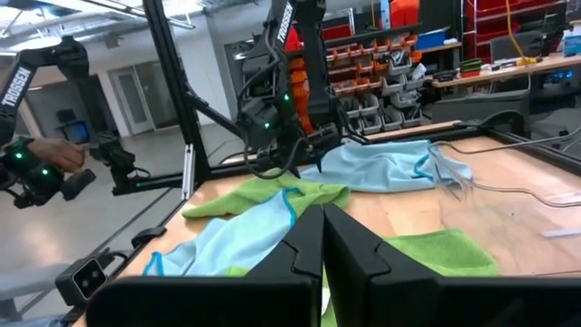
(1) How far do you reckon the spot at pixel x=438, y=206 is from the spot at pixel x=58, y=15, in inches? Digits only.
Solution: 206
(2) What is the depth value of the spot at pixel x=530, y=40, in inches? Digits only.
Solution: 94
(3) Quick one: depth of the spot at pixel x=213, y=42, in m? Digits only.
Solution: 5.22
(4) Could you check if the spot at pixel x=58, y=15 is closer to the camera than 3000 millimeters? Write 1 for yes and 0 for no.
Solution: 0
